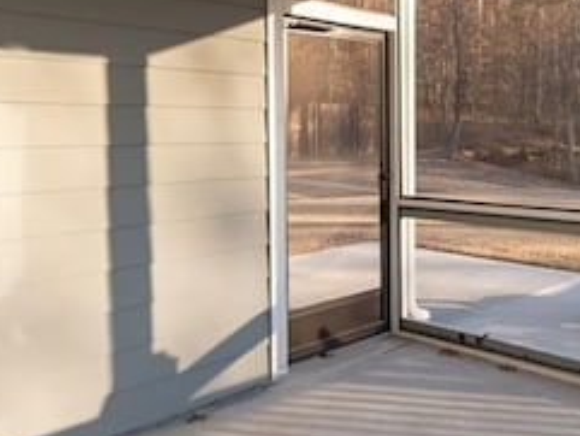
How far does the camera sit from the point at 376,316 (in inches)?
182

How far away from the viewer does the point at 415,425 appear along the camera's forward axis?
10.8 feet

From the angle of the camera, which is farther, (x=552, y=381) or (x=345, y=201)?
(x=345, y=201)

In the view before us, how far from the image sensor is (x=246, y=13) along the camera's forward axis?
11.9 feet

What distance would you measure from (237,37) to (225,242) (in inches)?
41.6

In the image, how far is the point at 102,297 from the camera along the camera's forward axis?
11.0 feet

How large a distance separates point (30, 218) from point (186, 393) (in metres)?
1.15

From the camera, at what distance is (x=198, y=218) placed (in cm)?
360

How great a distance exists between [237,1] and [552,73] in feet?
5.82

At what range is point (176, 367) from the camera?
361 cm

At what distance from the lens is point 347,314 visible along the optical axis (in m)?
4.48

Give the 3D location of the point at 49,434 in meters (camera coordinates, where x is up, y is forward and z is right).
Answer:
(-0.87, 3.26, -0.93)

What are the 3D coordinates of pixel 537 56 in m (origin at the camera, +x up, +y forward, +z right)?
(0.93, 3.69, 1.43)

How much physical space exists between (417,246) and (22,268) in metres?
2.38

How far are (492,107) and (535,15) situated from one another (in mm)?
618

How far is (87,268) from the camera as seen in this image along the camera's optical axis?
329cm

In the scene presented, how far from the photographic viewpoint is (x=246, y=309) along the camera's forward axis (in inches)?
151

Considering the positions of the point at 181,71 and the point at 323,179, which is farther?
the point at 323,179

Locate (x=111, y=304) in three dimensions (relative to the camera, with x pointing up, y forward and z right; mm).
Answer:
(-362, 3375, -742)

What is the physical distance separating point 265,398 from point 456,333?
1.29 metres

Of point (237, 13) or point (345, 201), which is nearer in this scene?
point (237, 13)
